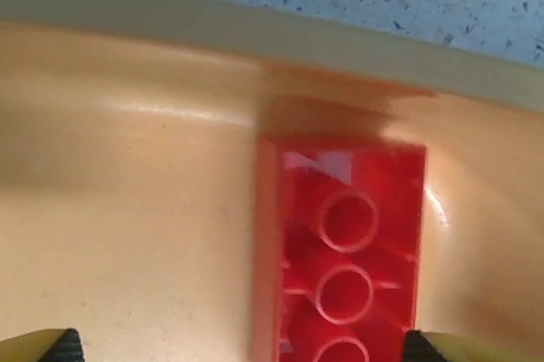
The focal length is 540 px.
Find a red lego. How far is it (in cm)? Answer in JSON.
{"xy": [337, 201], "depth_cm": 10.7}
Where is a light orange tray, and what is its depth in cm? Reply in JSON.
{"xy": [22, 146], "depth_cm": 11.2}
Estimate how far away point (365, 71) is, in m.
0.061
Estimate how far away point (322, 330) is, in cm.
11.2
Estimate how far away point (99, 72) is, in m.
0.108
